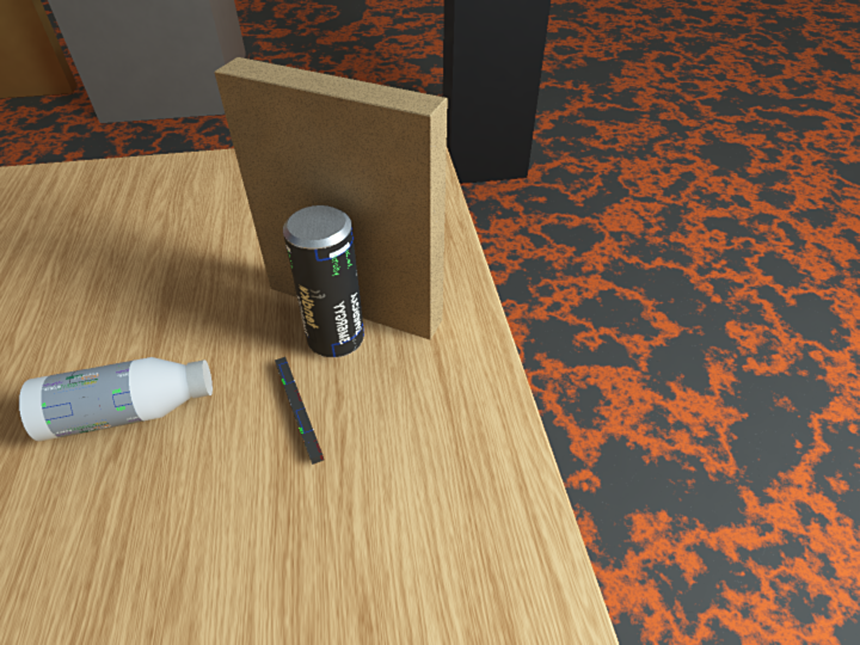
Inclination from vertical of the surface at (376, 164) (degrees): 0 degrees
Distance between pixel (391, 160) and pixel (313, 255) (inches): 4 inches
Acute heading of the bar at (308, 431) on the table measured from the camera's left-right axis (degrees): 65 degrees
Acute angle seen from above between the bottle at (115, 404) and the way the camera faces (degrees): 76 degrees
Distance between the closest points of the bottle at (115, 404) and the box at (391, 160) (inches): 5 inches
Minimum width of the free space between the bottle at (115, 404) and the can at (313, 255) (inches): 3 inches
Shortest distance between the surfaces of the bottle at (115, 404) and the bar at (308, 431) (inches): 2 inches
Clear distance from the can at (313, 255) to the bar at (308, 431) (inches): 1 inch
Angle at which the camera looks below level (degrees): 46 degrees
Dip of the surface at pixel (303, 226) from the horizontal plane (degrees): 0 degrees
